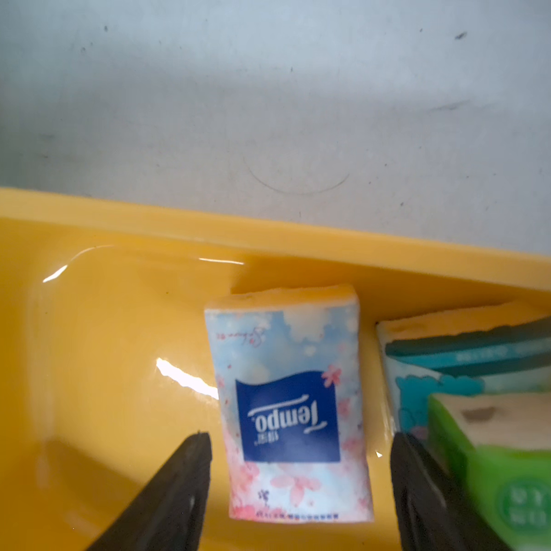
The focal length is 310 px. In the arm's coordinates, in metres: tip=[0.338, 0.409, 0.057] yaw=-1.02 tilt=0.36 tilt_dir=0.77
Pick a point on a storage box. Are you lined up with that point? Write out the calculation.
Storage box: pixel (15, 333)
Where the gripper would land: (304, 449)
Offset right in the image ~ -0.125 m
Offset up in the image ~ 0.023 m
Image right, in the arm's axes = (cos(yaw), sin(yaw)) = (cos(-1.02), sin(-1.02)) = (0.523, -0.852)
Image up, in the arm's axes = (-sin(yaw), cos(yaw)) = (0.852, 0.523)
Move = offset right * image right + offset up * image up = -0.125 * (0.523, -0.852) + 0.023 * (0.852, 0.523) = (-0.046, 0.119) m
New position = tip + move = (0.338, 0.409) + (-0.046, 0.119) = (0.292, 0.528) m
Length of the move = sqrt((-0.046)**2 + 0.119**2) = 0.128 m
Lined up (within 0.02 m)? 0.128 >= 0.02, so no
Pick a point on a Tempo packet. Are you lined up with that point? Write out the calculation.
Tempo packet: pixel (287, 404)
Where the gripper would land: (304, 449)
Offset right in the image ~ -0.006 m
Offset up in the image ~ 0.014 m
Image right, in the arm's axes = (cos(yaw), sin(yaw)) = (cos(-1.02), sin(-1.02)) = (0.523, -0.852)
Image up, in the arm's axes = (-sin(yaw), cos(yaw)) = (0.852, 0.523)
Move = offset right * image right + offset up * image up = -0.006 * (0.523, -0.852) + 0.014 * (0.852, 0.523) = (0.009, 0.012) m
New position = tip + move = (0.338, 0.409) + (0.009, 0.012) = (0.347, 0.421) m
Length of the move = sqrt(0.009**2 + 0.012**2) = 0.015 m
Lined up (within 0.02 m)? 0.015 < 0.02, so yes
